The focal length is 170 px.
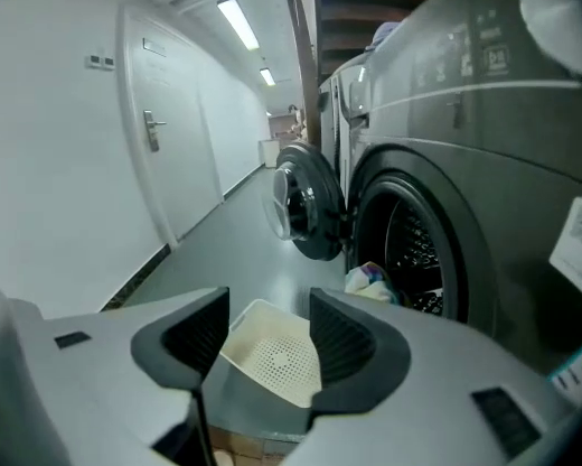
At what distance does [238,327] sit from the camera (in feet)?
1.924

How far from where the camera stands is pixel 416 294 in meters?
0.495

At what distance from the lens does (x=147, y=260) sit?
968 mm

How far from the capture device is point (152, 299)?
0.799 m

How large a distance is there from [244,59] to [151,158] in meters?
3.333

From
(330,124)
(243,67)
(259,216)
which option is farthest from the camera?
(243,67)

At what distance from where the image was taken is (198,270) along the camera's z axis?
1032 mm

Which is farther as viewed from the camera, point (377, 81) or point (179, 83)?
point (179, 83)

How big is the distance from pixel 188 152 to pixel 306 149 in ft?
4.831

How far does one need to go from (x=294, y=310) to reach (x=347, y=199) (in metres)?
0.573

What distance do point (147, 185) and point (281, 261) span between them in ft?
3.651

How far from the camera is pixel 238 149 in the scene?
2.667 meters

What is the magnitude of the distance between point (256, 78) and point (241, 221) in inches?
170.99

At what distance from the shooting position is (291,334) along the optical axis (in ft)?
2.115

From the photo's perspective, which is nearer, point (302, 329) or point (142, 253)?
point (302, 329)

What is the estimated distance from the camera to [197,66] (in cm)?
124.0

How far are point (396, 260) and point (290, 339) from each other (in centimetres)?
48.9

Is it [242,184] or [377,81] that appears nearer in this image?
[377,81]

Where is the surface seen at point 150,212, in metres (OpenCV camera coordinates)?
(-1.034, -0.125, 0.992)

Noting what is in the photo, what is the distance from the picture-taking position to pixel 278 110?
159.17 inches

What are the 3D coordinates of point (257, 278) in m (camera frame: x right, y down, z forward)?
(-0.189, 0.269, 0.974)

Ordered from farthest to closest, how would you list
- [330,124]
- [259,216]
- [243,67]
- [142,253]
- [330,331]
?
[243,67], [259,216], [142,253], [330,124], [330,331]

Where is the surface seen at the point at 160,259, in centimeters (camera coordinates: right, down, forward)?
(-99.4, 23.5, 108.6)
